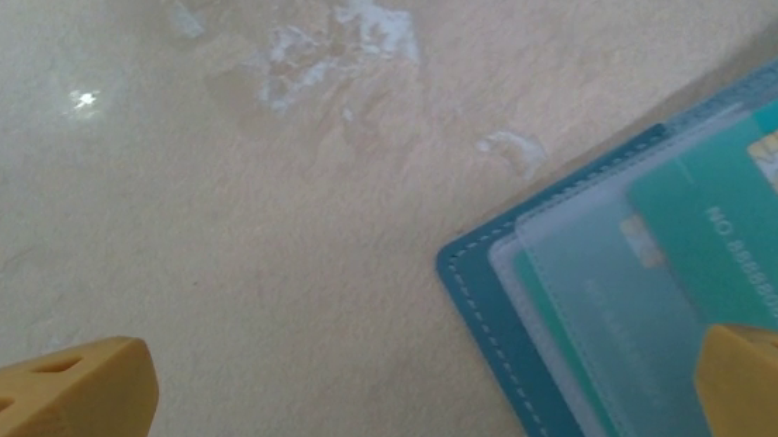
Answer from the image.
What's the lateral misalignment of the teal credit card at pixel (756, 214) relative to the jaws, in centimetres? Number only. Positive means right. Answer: 6.5
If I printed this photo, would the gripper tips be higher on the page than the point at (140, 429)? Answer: yes
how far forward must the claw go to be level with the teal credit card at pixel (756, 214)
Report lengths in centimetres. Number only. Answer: 2.0
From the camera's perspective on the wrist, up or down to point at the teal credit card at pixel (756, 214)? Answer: up
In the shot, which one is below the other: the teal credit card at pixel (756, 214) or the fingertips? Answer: the fingertips
